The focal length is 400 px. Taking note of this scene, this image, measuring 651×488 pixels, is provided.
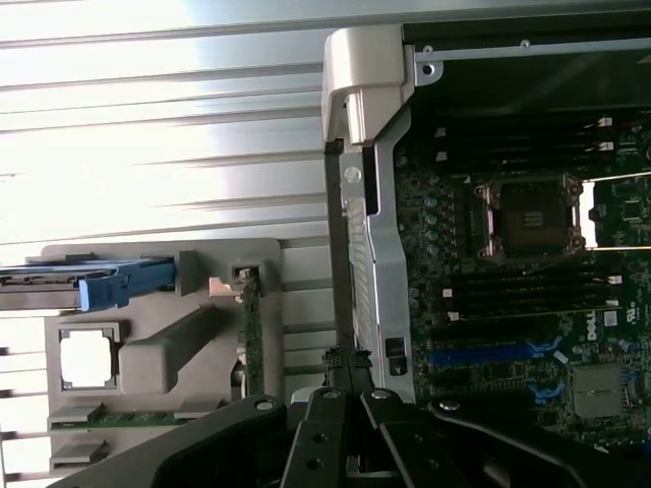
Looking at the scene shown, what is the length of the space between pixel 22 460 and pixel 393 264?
16.23 inches

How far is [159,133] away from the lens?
368 millimetres

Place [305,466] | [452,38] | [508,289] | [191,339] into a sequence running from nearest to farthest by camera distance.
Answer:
[305,466], [452,38], [191,339], [508,289]

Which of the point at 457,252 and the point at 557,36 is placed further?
the point at 457,252

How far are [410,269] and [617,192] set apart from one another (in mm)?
200

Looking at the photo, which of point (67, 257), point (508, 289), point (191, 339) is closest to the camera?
point (191, 339)

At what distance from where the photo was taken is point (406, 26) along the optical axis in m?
0.198

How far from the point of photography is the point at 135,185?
370 mm

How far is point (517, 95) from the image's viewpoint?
1.001 ft

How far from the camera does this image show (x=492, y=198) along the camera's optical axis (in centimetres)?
35.0

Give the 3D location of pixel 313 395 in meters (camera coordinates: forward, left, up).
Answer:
(0.109, 0.003, -0.040)

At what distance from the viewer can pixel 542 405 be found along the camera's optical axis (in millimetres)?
359

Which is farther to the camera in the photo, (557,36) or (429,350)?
(429,350)

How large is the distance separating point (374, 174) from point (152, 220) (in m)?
0.241

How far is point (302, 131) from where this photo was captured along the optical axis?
368mm

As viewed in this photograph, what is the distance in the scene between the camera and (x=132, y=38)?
365 mm

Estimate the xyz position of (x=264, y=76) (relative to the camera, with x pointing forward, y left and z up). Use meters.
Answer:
(0.366, 0.055, 0.158)

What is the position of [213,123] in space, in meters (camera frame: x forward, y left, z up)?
(0.368, 0.102, 0.116)

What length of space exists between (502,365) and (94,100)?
0.446 meters

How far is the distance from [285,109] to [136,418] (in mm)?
308

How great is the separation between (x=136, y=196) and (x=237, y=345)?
0.167m

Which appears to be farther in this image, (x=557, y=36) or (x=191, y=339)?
(x=191, y=339)

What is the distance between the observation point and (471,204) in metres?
0.352
